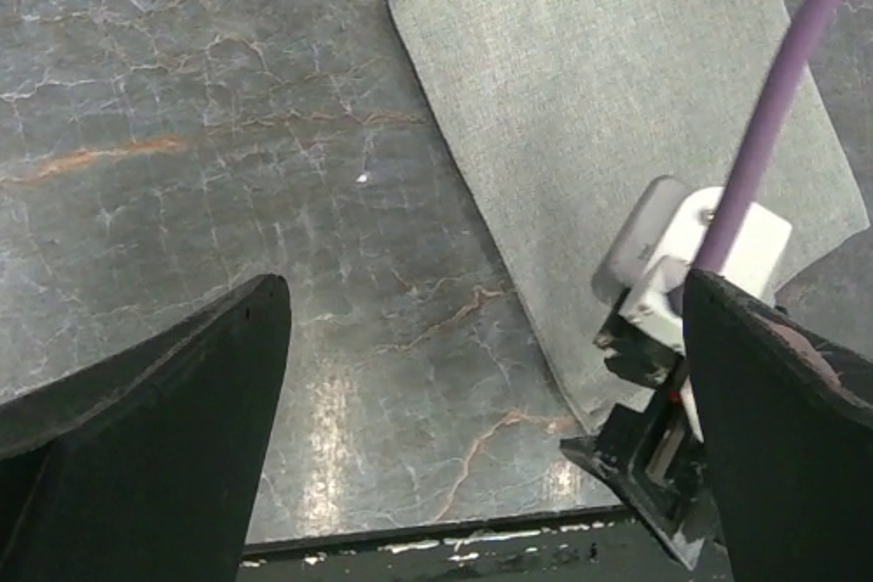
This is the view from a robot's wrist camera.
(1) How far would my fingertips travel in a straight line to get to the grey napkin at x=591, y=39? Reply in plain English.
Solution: My estimate: 29.5 cm.
